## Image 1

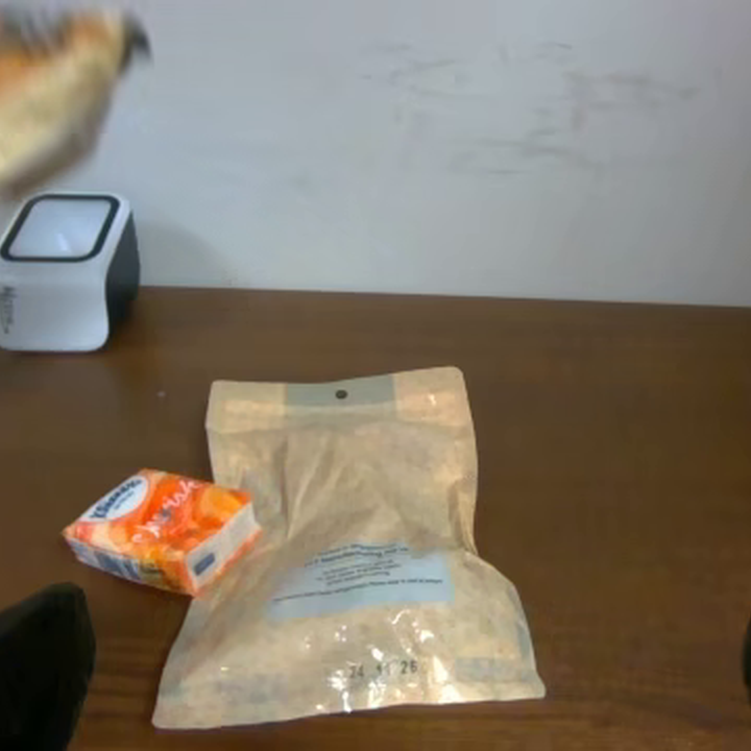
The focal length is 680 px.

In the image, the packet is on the left.
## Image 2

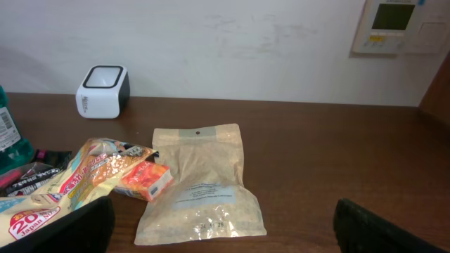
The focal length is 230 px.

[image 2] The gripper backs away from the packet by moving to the right.
